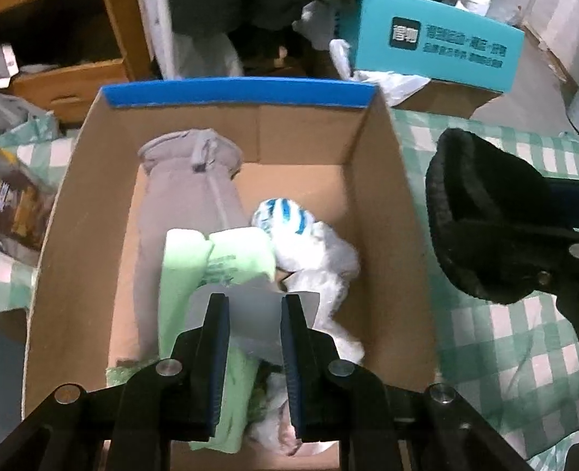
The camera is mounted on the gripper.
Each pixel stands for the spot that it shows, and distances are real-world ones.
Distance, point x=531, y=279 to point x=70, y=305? 25.5cm
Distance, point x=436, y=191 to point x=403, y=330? 11.6cm
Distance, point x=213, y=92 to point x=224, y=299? 18.1cm
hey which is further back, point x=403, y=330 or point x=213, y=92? point x=213, y=92
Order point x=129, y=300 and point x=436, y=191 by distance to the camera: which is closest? point x=436, y=191
